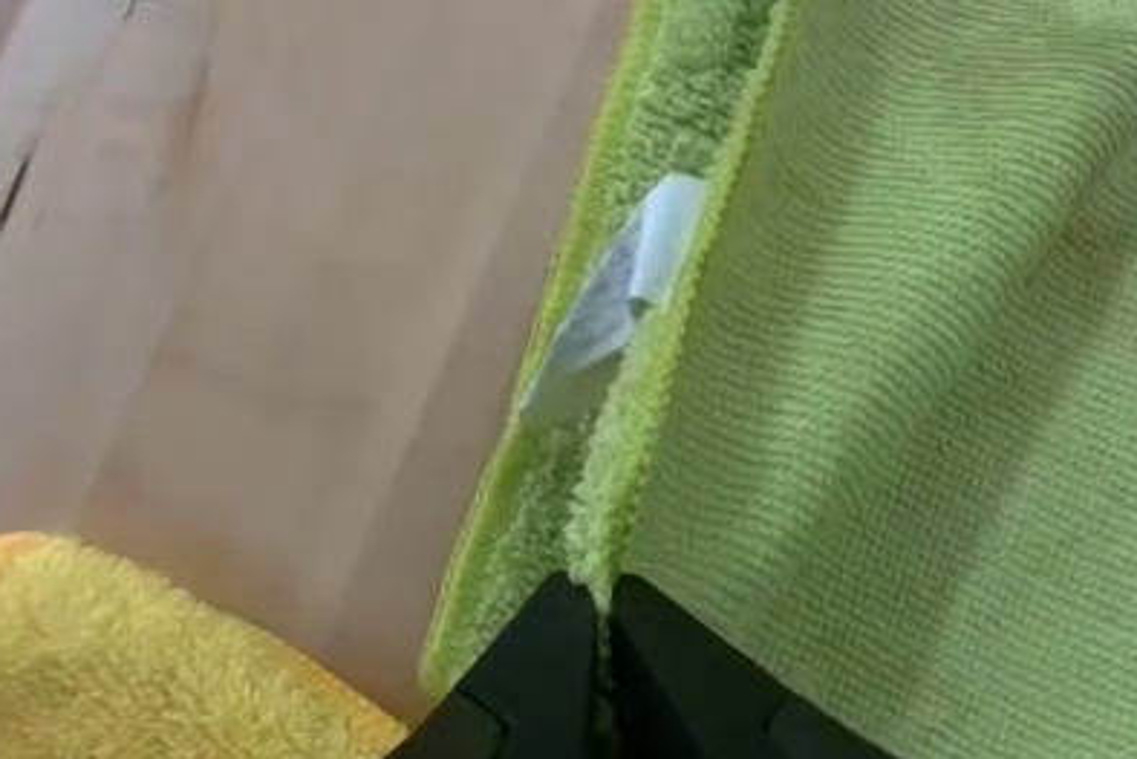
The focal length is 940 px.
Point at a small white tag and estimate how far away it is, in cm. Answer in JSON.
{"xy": [639, 266], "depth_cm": 13.0}
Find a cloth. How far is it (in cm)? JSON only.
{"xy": [21, 679], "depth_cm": 13.1}
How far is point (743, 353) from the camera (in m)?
0.143
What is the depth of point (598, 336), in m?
0.131
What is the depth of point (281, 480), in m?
0.149
